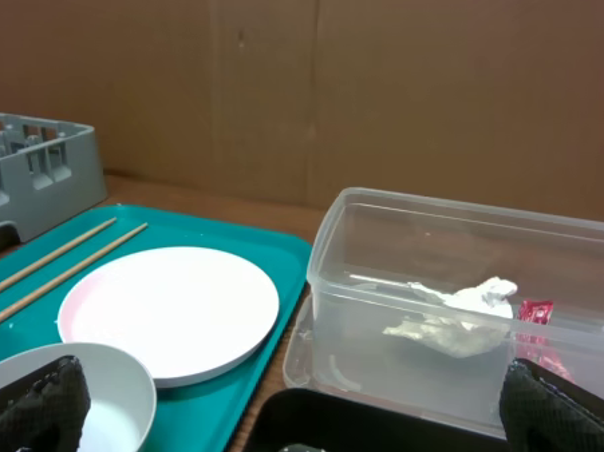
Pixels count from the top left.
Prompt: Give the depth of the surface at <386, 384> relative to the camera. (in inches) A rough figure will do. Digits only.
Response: 12

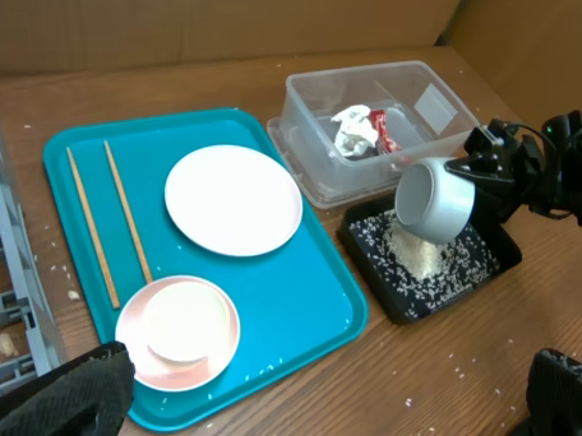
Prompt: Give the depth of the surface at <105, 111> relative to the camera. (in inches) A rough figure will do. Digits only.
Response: 25

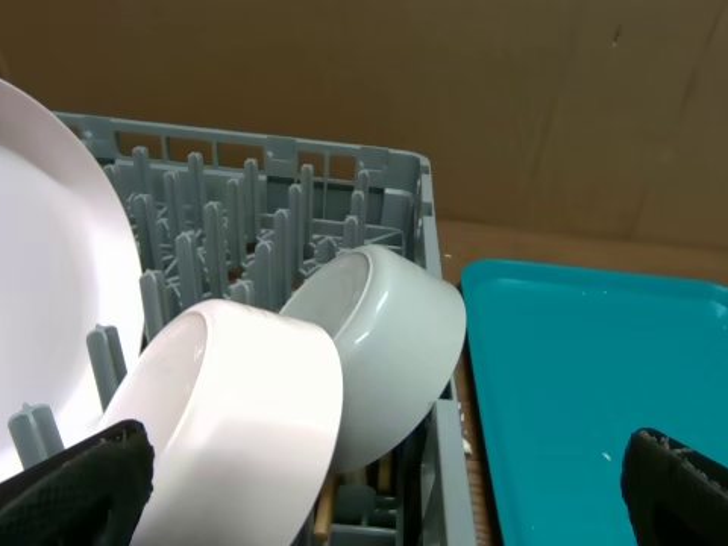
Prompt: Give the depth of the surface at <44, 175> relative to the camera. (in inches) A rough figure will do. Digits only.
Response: 11

